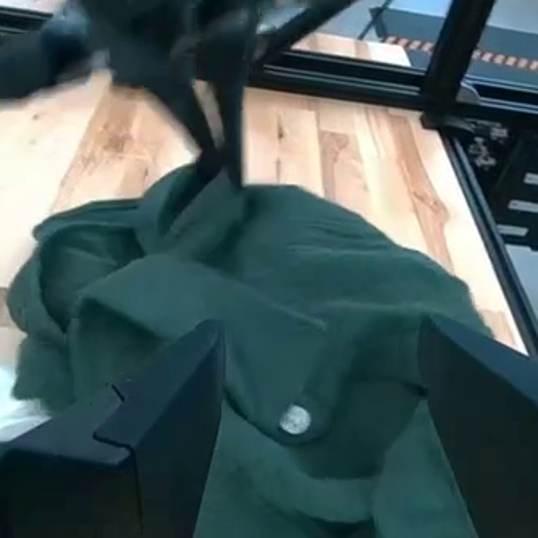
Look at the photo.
### Estimate the left/right move needed to align the gripper with the green cloth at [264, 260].
1.9 cm left

### how far forward along the gripper's pointing direction is the green cloth relative to the finger tips
1. 28.4 cm
2. 19.8 cm
3. 40.8 cm
2

